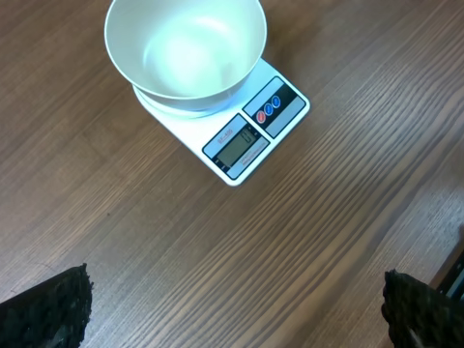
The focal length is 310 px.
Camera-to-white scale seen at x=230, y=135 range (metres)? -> 0.382 m
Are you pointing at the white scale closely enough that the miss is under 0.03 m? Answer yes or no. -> No
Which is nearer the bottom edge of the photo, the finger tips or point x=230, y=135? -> The finger tips
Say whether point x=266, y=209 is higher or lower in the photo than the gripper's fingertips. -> Higher
